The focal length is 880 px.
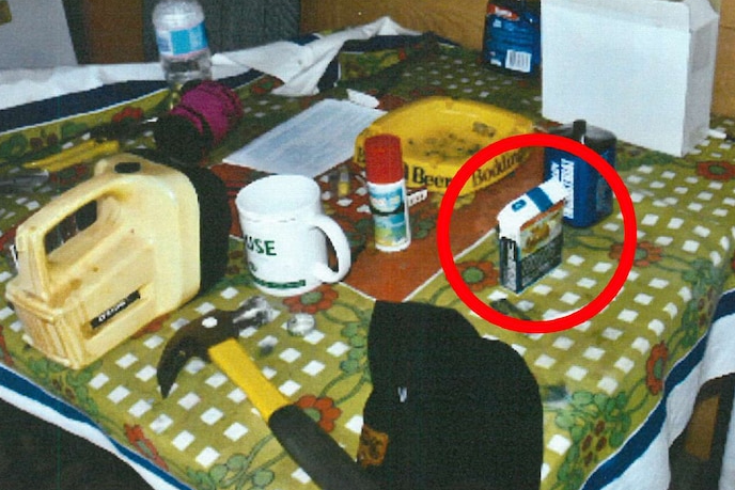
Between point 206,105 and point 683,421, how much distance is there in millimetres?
733

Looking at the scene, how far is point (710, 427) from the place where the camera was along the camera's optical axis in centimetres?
165

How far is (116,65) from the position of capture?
1408mm

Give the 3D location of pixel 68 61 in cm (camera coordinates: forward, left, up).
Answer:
(243, 82, 50)

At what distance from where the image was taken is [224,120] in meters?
1.24

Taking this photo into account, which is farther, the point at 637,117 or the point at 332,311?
the point at 637,117

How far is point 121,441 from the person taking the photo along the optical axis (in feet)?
2.72

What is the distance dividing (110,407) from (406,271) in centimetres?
33

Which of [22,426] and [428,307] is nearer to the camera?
[428,307]

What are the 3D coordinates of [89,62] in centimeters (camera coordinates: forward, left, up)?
(251, 78, 52)

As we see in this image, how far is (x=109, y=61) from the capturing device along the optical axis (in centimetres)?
246

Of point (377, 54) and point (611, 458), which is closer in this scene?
point (611, 458)

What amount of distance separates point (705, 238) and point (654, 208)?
7 centimetres

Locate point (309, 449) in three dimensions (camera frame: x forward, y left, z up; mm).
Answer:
(718, 47, -165)

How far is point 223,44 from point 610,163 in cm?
106

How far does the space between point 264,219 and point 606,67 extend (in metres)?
0.54

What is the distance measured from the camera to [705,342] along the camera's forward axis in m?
0.96

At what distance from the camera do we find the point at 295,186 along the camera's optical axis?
37.6 inches

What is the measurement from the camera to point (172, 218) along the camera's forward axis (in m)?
0.87

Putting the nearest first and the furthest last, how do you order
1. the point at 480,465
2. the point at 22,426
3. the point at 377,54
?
the point at 480,465 → the point at 377,54 → the point at 22,426

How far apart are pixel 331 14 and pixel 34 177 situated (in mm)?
833

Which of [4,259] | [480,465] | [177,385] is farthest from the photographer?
[4,259]

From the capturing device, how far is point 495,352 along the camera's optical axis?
2.60 ft
